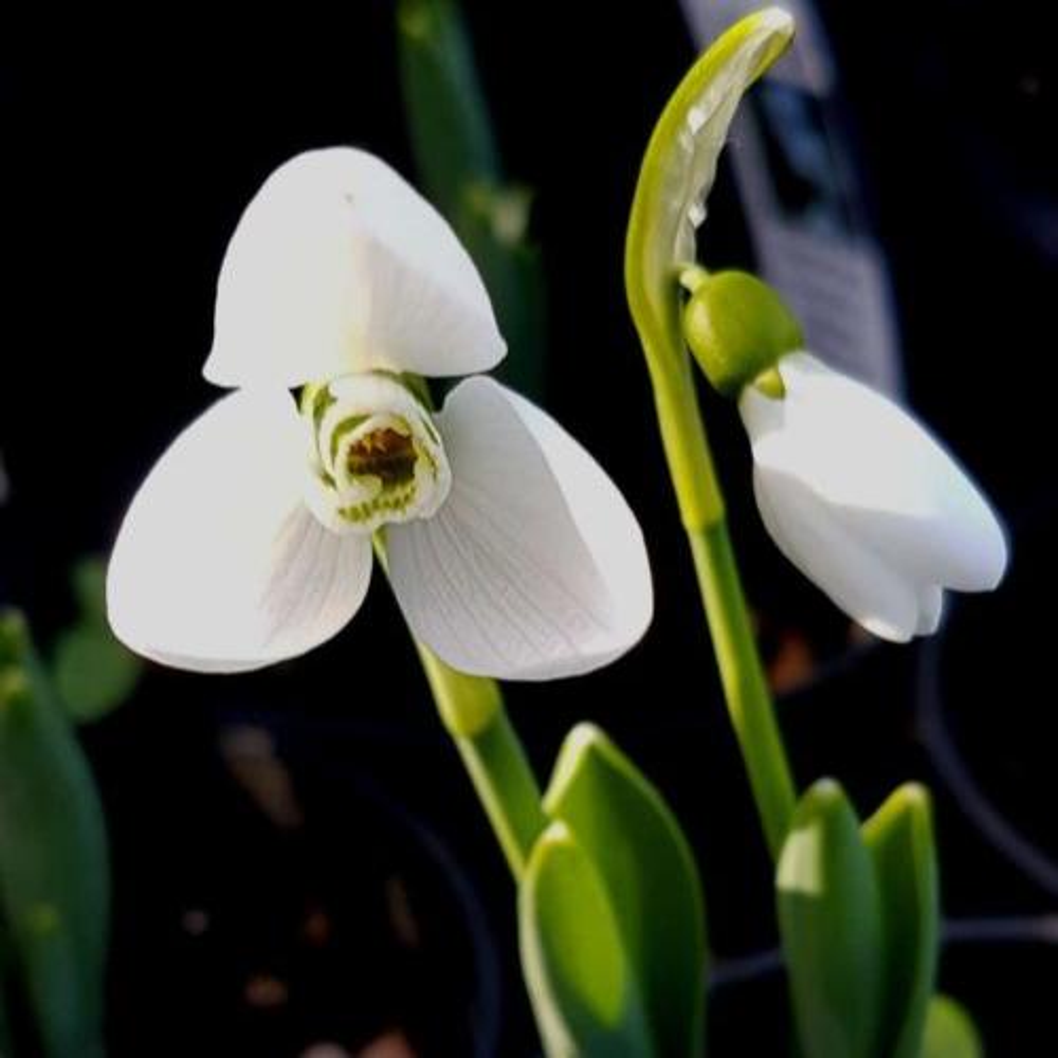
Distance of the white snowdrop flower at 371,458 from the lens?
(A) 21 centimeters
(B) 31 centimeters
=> (A)
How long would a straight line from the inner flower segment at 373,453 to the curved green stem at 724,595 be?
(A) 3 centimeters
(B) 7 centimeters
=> (A)
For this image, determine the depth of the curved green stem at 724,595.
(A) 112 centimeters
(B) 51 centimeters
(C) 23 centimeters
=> (C)
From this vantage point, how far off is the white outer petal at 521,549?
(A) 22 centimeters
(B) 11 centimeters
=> (A)
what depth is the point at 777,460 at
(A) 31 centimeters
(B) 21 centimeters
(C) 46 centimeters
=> (B)
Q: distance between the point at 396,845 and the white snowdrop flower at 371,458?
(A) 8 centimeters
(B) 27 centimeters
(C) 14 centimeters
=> (C)
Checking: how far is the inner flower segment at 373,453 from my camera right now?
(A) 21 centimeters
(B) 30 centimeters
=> (A)
